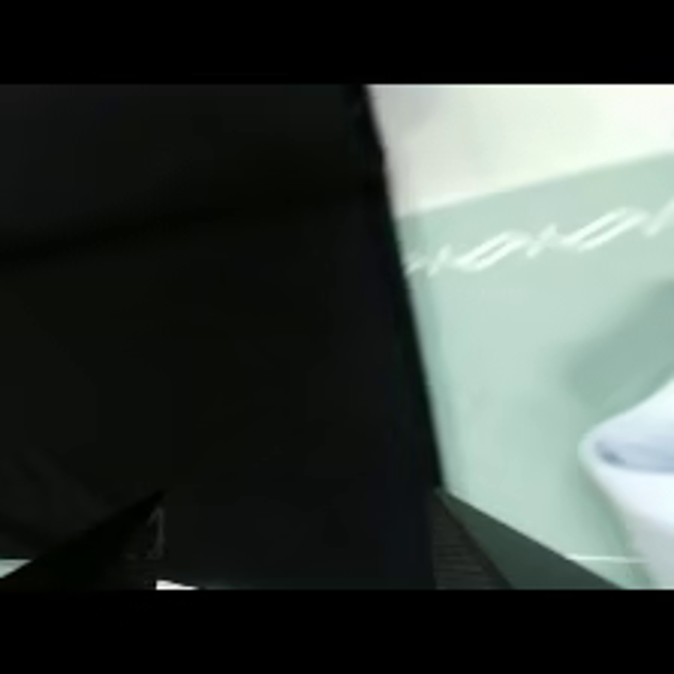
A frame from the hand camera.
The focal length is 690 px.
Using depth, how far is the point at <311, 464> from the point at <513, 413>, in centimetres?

roughly 9.4 cm

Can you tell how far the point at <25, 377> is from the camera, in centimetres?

roughly 38.5 cm

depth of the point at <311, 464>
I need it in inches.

roughly 12.1 in

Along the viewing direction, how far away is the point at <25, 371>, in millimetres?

roughly 383 mm

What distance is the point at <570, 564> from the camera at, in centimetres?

roughly 14.4 cm

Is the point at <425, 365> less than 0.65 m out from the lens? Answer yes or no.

yes

